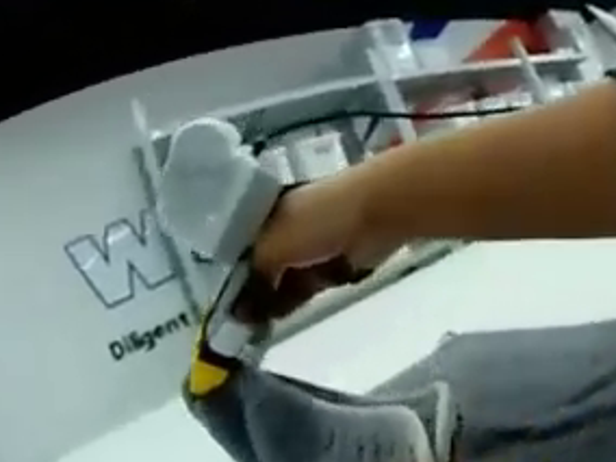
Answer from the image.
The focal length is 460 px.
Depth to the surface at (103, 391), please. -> Relative to the camera, the surface at (103, 391) sits at a depth of 238.5 cm.
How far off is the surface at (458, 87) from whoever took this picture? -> The camera is separated from the surface at (458, 87) by 352.1 cm.
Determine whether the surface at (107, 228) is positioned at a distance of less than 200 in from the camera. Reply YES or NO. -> YES
